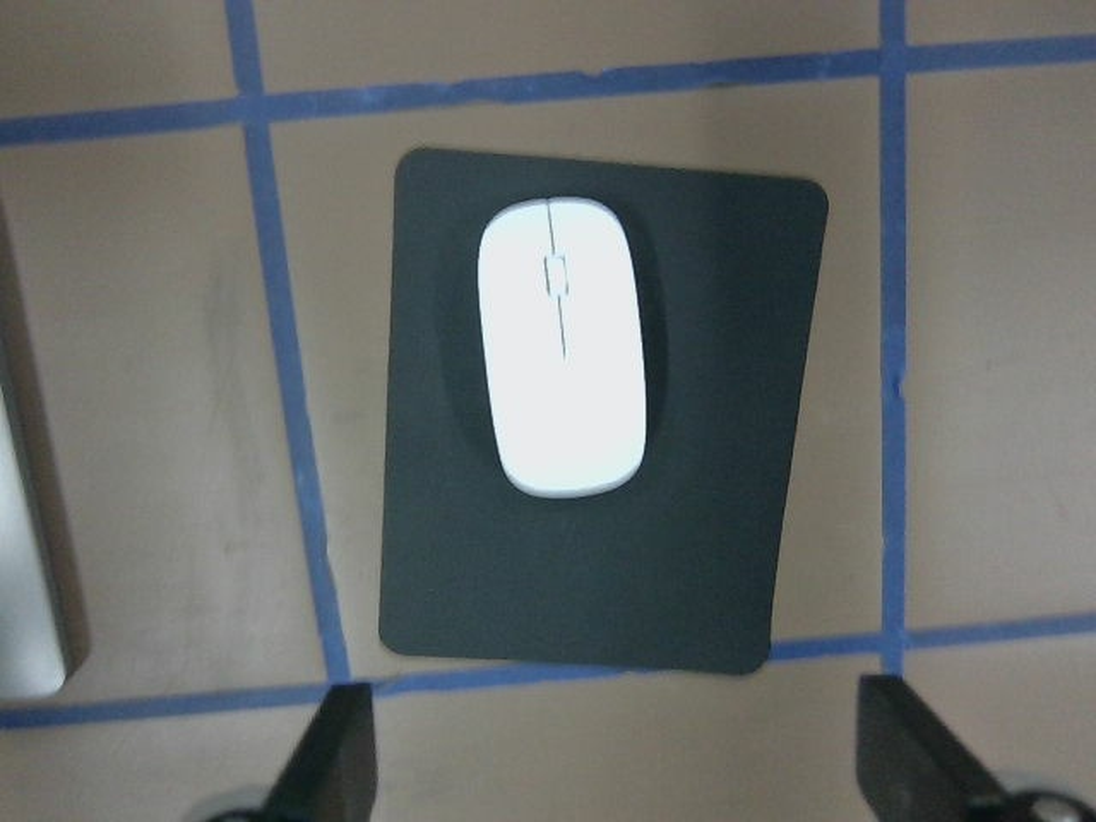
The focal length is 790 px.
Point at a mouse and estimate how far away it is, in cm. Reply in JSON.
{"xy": [560, 329], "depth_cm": 31.7}
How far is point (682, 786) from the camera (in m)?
0.381
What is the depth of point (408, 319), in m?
0.329
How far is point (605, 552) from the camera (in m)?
0.354
